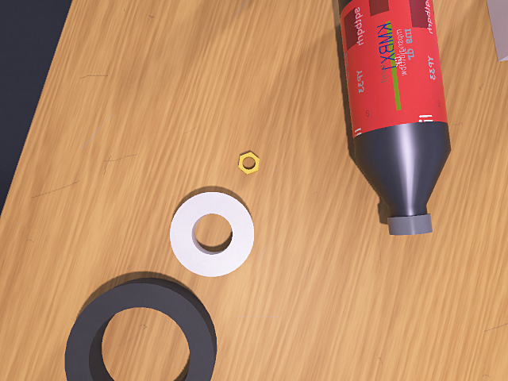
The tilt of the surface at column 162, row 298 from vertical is 90°.
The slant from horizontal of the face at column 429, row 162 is 31°.
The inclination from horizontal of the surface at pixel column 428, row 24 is 33°.
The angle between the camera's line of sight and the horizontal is 87°.
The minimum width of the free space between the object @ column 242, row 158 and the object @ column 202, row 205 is 0.022m.
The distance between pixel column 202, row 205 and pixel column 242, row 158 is 0.051m.
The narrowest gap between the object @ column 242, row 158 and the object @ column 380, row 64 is 0.075m.
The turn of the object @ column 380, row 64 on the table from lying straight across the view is 85°.
